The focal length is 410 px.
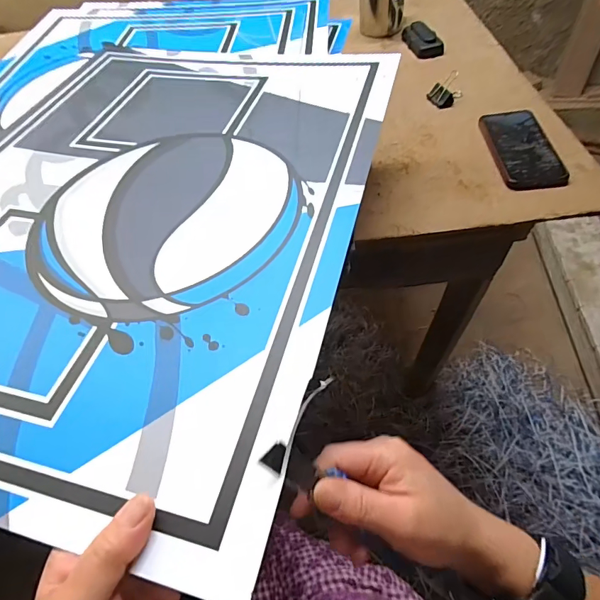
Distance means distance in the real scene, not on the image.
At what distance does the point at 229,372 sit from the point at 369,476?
11.3 cm

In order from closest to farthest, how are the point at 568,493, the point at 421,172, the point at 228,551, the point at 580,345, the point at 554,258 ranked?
the point at 228,551
the point at 421,172
the point at 568,493
the point at 580,345
the point at 554,258

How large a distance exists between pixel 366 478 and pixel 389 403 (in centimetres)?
84.7

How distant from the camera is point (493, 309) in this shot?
1328mm

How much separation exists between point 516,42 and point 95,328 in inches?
84.41

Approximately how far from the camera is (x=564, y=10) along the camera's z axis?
5.551ft

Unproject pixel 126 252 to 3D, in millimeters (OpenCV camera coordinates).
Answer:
(-150, -41, 355)

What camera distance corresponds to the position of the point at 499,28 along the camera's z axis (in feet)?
5.75

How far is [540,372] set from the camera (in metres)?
1.17

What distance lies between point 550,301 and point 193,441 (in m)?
1.40

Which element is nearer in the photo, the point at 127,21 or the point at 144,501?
the point at 144,501

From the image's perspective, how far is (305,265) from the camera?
32.2cm

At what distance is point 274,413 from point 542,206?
45.0cm

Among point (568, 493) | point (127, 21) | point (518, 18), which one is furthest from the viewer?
point (518, 18)

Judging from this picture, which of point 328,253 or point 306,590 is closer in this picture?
point 328,253

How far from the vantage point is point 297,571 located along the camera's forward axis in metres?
0.48

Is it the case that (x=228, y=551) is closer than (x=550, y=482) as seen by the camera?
Yes

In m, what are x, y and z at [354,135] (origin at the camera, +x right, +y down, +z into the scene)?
(0.057, -0.171, 0.427)

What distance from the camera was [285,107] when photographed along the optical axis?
0.49 m

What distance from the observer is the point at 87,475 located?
24.1cm

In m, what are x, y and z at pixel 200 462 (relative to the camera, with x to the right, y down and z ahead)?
(-0.058, 0.094, 0.238)

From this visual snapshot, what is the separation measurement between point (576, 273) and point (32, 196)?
1375mm

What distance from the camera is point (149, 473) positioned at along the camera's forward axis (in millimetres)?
238
